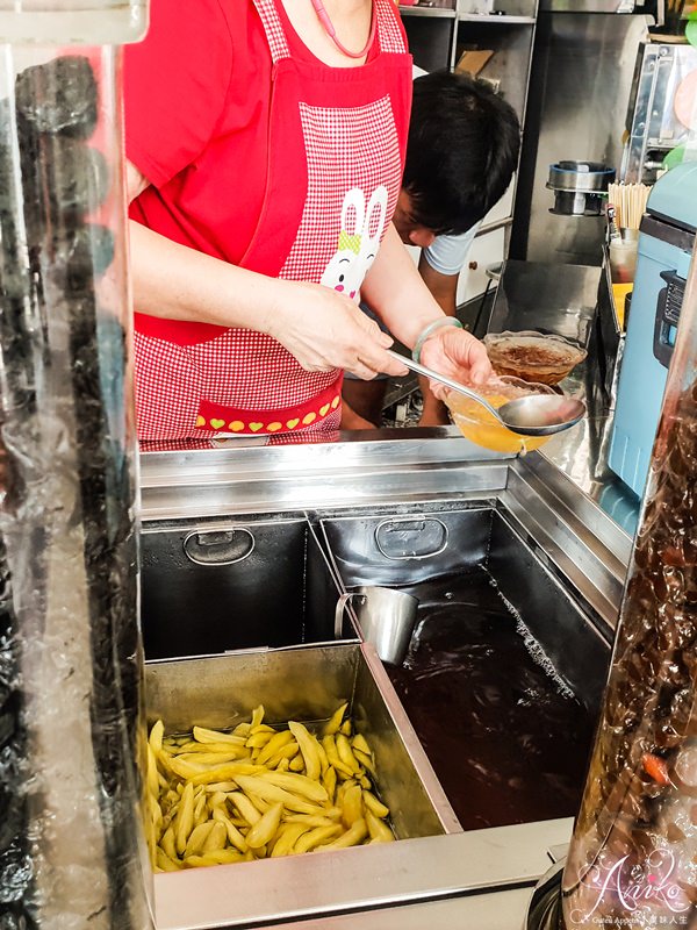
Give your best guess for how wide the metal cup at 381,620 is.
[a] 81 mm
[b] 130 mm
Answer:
a
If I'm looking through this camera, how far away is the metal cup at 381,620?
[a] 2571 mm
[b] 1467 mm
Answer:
b
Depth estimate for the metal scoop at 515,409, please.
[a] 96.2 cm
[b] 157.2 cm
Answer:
b
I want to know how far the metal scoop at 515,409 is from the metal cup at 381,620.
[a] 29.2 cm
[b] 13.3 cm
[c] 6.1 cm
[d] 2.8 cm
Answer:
a
